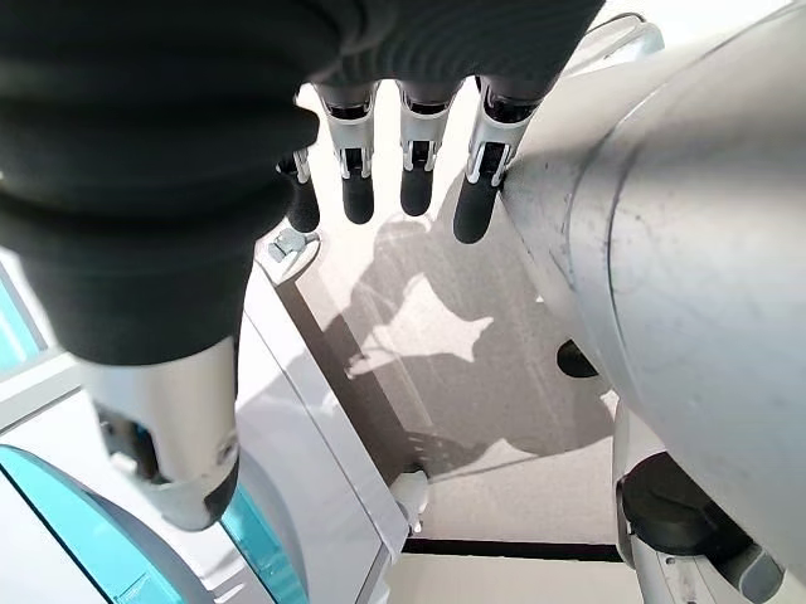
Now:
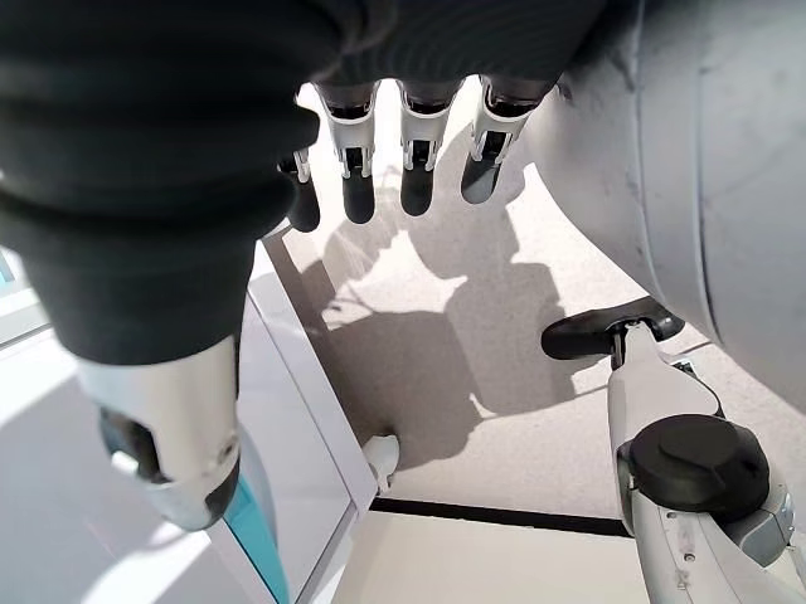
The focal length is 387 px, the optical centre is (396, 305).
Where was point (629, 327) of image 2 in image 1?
hidden
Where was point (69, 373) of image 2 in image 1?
hidden
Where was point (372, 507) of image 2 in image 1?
[405, 549]
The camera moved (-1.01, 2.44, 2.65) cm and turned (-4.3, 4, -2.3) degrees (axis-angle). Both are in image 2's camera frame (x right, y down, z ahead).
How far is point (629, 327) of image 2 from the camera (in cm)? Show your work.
In image 1: hidden, so can't triangulate
Depth ≈ 56.5 cm
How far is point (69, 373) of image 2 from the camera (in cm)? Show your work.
In image 1: hidden, so can't triangulate
Depth ≈ 36.7 cm
